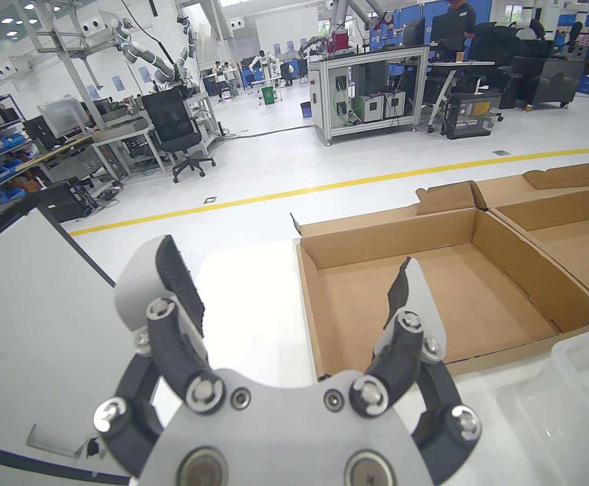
Tell me how far into the scene pixel (217, 158) sits, measured from the camera.
Answer:
I'd say 10.8 ft.
Give me the depth of pixel (444, 58).
Answer:
About 7.5 ft from the camera.
Which one is closer to the lens, pixel (300, 201) or pixel (184, 99), in this image?
Answer:
Should be pixel (300, 201).
Which lies at the greater depth: pixel (375, 43) or pixel (126, 240)?
Answer:
pixel (375, 43)
